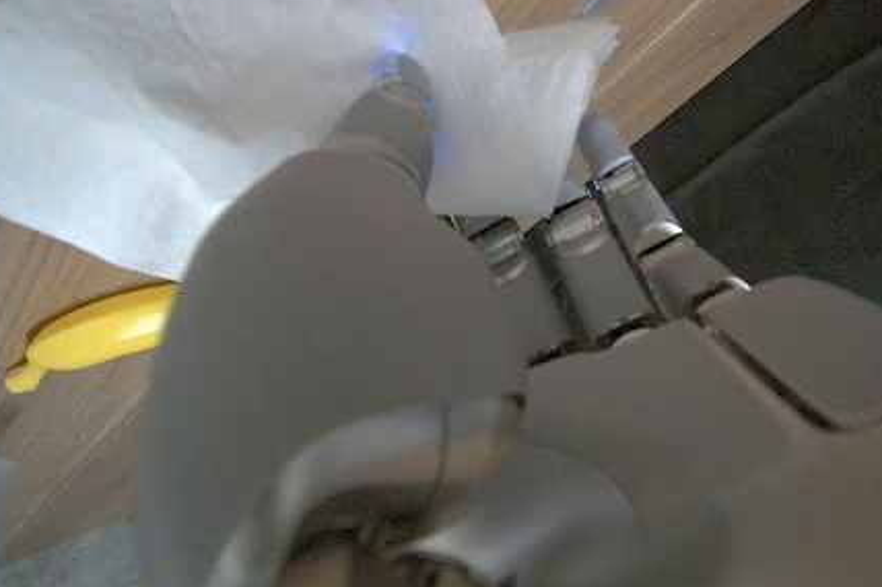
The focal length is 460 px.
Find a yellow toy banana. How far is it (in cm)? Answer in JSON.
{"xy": [110, 330], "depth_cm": 26.5}
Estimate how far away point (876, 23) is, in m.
0.40
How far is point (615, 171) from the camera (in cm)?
13.8
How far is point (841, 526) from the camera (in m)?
0.05
